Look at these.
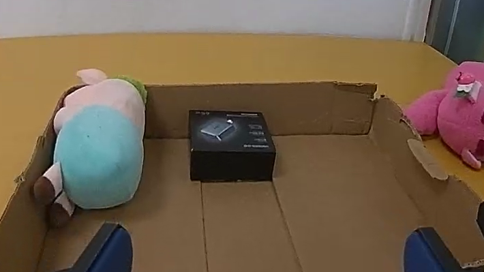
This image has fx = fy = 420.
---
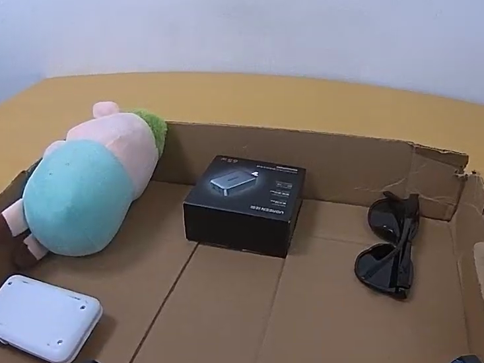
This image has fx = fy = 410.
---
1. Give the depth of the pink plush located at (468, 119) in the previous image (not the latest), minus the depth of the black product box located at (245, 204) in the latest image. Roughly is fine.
19 cm.
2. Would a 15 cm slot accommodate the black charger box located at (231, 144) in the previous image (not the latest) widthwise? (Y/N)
Y.
